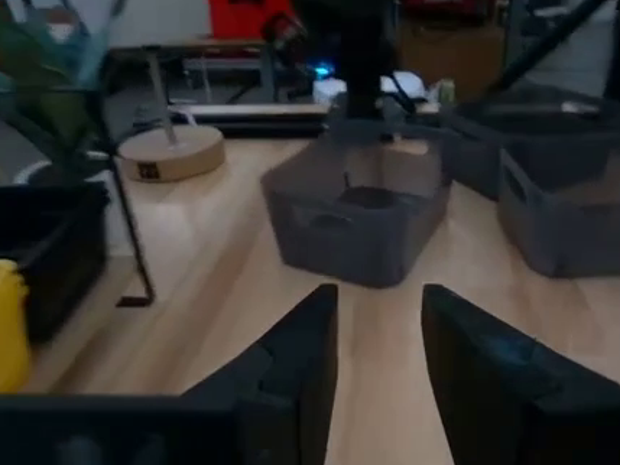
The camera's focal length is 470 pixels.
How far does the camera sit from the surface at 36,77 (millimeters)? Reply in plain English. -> The estimated depth of the surface at 36,77 from the camera is 393 mm.
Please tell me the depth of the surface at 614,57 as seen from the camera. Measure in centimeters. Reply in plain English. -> Looking through the camera, the surface at 614,57 is about 60.9 cm away.
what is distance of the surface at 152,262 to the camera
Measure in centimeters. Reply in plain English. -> The depth of the surface at 152,262 is 46.8 cm.
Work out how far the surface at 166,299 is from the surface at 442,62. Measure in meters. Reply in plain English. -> The actual distance between the surface at 166,299 and the surface at 442,62 is close to 2.457 m.
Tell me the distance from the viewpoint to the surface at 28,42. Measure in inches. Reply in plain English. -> Relative to the camera, the surface at 28,42 sits at a depth of 15.1 in.
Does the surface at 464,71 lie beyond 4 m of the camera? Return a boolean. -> false
